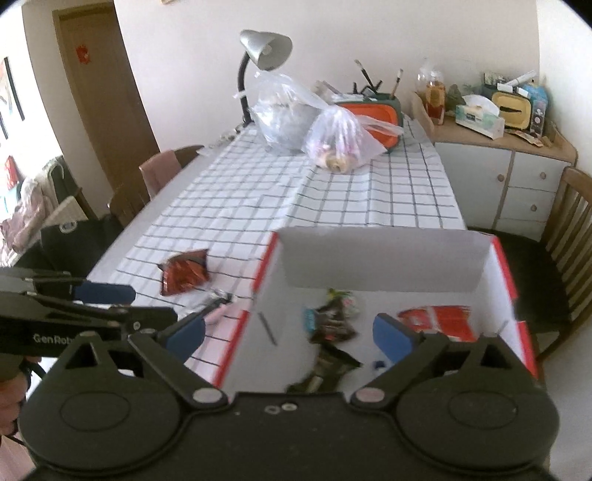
- the spot at pixel column 111, row 372 distance from viewpoint: 2.2 in.
- the spot at pixel column 108, row 226 distance from viewpoint: 31.7 in.
- the spot at pixel column 265, row 53 distance from viewpoint: 25.9 in.
